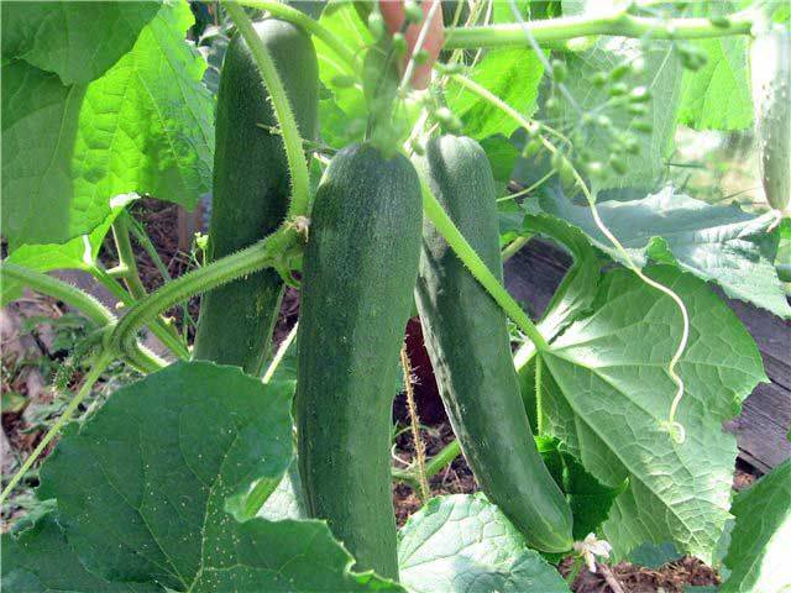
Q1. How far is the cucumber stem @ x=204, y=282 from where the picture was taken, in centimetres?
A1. 60.6 cm

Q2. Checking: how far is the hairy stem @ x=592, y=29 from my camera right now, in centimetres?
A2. 56.7 cm

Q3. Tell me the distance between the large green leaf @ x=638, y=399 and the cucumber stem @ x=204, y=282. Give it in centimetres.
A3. 28.4 cm

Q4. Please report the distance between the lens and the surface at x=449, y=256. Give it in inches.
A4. 25.4 in

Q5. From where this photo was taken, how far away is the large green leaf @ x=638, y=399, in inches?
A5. 29.8 in

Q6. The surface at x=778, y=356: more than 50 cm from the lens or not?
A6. Yes

